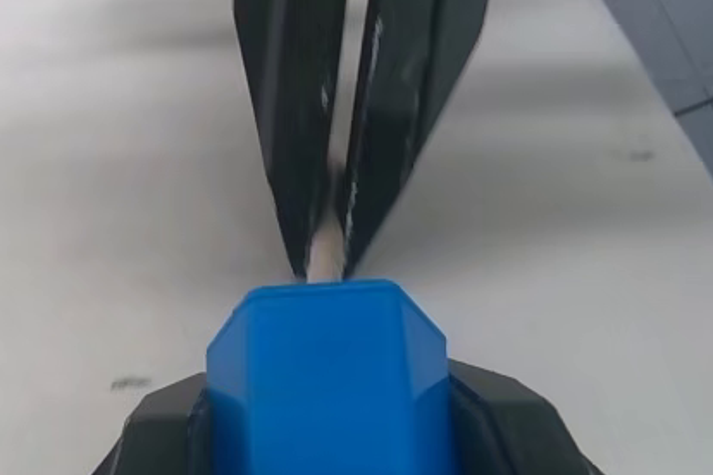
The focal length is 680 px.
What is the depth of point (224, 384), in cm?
8.4
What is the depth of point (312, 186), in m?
0.10
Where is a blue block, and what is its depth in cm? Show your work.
Location: (331, 437)
Edges: (213, 439), (450, 429)
Apparent size = sqrt((450 - 213)^2 + (439 - 429)^2) = 237 px
Actual size ≈ 2.8 cm
Distance from the camera = focal length * actual size / apparent size = 680 * 2.8 / 237 = 8.0 cm
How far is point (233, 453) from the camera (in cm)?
7.7
